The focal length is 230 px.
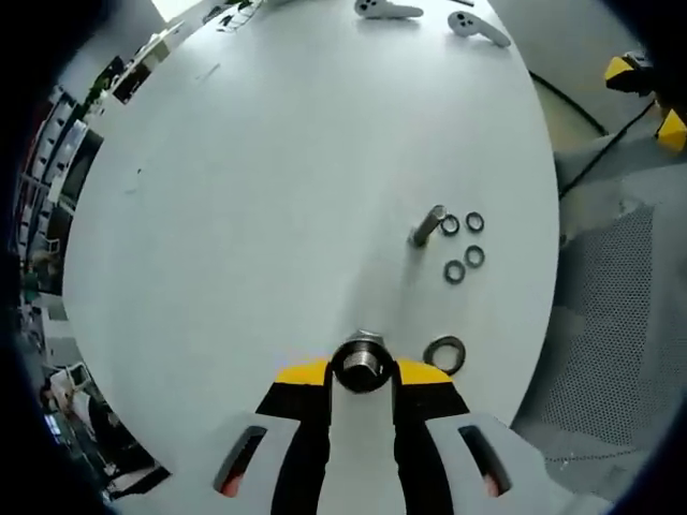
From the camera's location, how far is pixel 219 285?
184 millimetres

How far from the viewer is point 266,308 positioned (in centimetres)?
17.8

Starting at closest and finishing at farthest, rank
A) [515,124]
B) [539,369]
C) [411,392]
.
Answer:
[411,392]
[539,369]
[515,124]

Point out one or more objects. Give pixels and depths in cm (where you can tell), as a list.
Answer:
- threaded stud (365, 340)
- short bolt (427, 226): 13.5 cm
- white round table (268, 193): 19.3 cm

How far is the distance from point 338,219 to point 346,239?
1.9 cm

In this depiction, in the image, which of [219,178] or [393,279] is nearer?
[393,279]

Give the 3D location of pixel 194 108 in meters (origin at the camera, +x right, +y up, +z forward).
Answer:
(-0.263, 0.247, 0.230)

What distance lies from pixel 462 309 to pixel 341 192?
14.0 centimetres

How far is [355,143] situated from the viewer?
19.6 cm

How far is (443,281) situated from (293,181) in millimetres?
157

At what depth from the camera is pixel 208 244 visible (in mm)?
190

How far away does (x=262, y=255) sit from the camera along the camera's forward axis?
0.185 meters

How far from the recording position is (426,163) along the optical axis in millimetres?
188

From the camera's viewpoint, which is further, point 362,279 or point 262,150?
point 262,150

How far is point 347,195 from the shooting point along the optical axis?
0.616 feet

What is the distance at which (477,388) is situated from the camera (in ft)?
0.516

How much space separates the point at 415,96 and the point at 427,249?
0.181 m

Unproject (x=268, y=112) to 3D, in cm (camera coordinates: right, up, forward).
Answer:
(-10.6, 17.8, 21.1)
